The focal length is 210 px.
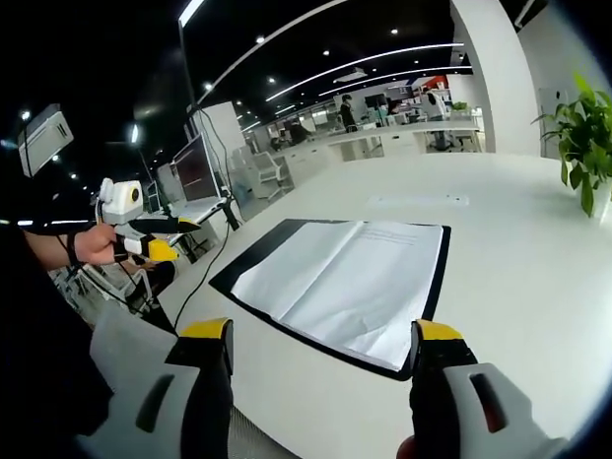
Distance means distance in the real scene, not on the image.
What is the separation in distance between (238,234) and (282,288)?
40.3 centimetres

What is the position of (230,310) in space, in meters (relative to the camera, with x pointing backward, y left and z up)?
(-0.364, 0.149, -0.156)

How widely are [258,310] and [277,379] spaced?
145 millimetres

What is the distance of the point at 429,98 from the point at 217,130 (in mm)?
4652

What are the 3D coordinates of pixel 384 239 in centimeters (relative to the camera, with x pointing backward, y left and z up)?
(-38.5, -15.3, -2.0)

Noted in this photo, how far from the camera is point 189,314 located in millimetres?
388

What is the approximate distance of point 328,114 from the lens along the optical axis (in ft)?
15.719

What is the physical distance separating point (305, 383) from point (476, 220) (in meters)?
0.443

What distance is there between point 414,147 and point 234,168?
337.7cm

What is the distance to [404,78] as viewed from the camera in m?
4.300

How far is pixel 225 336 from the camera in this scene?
7.3 cm

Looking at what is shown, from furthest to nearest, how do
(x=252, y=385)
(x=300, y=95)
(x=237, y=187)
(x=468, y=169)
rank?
(x=300, y=95) → (x=237, y=187) → (x=468, y=169) → (x=252, y=385)

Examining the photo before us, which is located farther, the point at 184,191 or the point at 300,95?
the point at 300,95

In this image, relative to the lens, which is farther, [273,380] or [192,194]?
[192,194]

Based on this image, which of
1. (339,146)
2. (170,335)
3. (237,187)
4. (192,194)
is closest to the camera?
(170,335)

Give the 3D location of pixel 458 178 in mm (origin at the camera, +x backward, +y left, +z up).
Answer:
(-534, -497, 171)

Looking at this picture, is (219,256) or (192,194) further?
(192,194)

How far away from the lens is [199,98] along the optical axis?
134.16 inches

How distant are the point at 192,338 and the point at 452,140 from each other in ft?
15.210

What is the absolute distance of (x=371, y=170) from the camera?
2.882 feet

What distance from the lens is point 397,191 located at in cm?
59.1

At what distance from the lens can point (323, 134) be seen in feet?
15.169

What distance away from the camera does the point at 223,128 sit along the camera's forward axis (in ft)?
13.466
